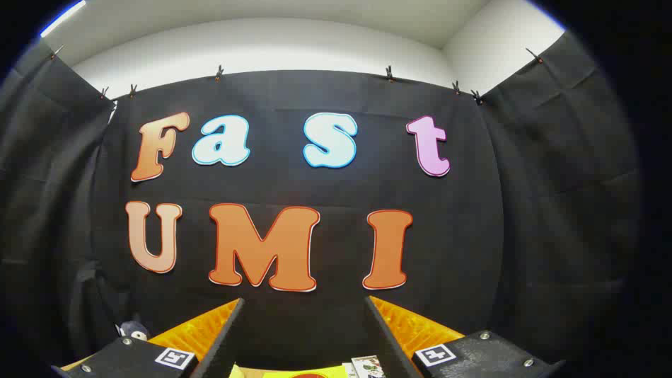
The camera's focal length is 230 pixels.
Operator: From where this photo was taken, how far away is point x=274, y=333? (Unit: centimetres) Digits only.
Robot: 61.2
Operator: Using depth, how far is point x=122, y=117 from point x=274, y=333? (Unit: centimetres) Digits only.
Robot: 142.8
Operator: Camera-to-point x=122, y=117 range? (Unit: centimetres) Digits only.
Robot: 80.4
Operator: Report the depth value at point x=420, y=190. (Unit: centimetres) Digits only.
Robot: 81.2
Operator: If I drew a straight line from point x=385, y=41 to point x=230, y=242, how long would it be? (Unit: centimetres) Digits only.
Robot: 175.6
